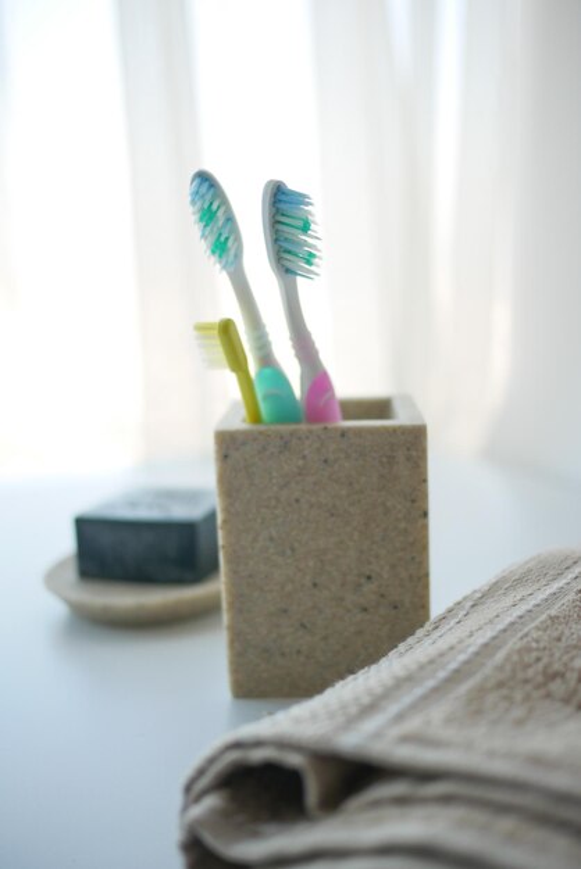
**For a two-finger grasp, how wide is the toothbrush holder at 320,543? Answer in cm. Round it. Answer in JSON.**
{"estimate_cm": 8}

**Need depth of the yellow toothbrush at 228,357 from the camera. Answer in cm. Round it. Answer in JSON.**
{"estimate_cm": 54}

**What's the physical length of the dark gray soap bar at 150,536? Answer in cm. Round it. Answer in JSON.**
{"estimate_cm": 6}

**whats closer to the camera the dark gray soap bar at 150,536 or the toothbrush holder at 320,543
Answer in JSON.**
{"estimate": "toothbrush holder"}

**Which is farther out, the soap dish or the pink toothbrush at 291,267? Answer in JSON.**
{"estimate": "soap dish"}

